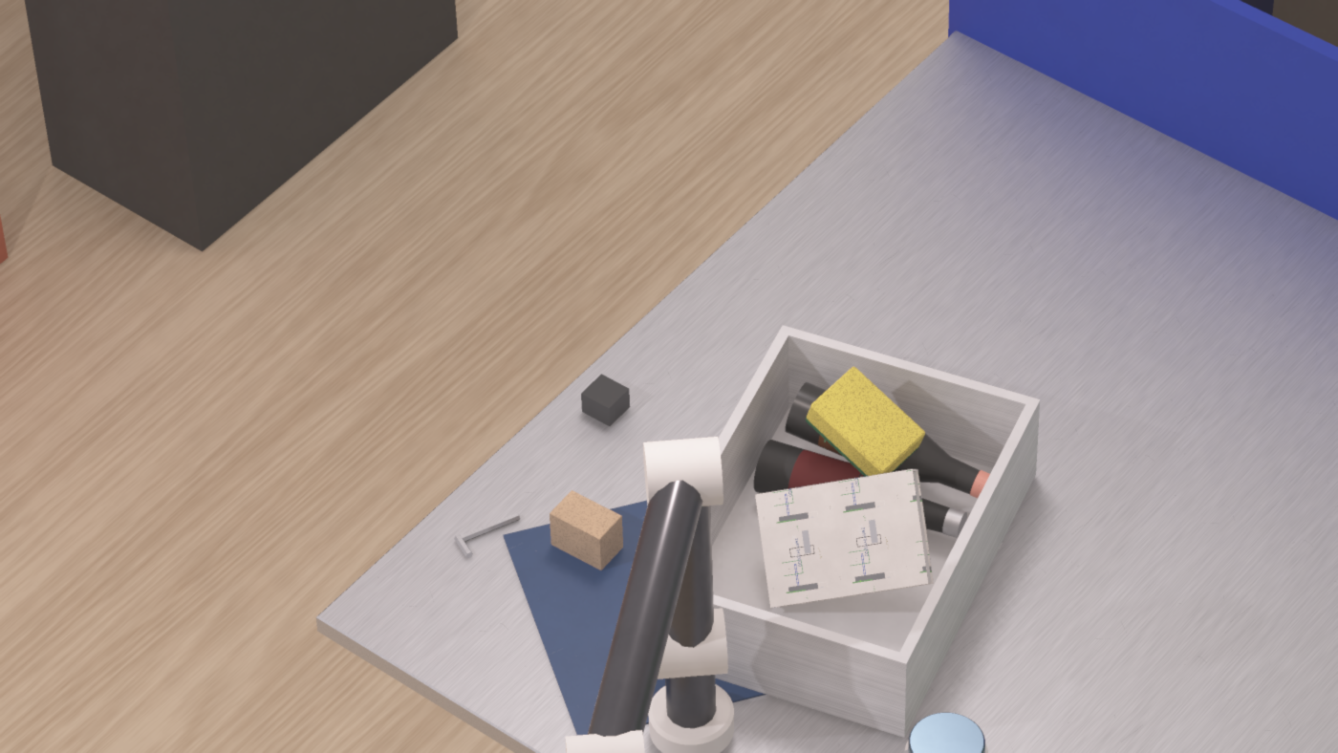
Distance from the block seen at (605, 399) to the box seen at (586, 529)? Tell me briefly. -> ~0.22m
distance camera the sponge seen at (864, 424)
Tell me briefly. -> Depth: 4.82m.
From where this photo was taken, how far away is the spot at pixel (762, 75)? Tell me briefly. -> Roughly 6.28m from the viewpoint.
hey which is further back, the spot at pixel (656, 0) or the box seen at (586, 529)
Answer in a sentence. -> The spot at pixel (656, 0) lies farther out.
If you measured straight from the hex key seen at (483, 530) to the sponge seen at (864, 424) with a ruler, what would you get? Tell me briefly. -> Straight line: 0.44m.
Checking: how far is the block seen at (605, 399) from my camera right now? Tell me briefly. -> Estimated at 5.00m.
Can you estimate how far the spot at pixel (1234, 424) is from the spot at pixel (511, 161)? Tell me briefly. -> ~1.50m
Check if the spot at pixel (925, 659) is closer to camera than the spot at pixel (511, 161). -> Yes
